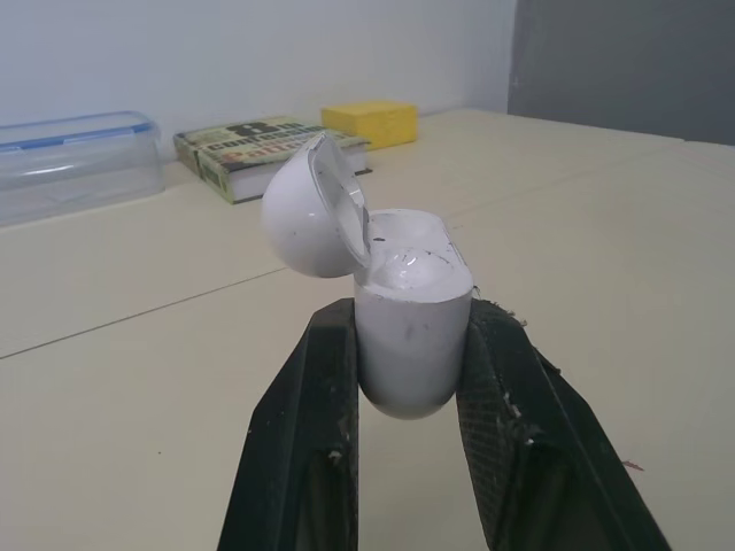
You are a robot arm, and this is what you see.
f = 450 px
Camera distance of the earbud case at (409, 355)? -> 0.076 m
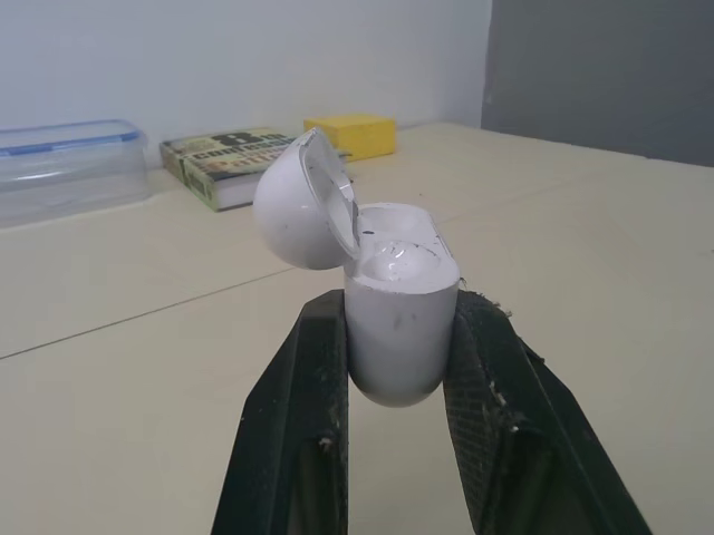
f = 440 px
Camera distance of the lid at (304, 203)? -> 0.068 m
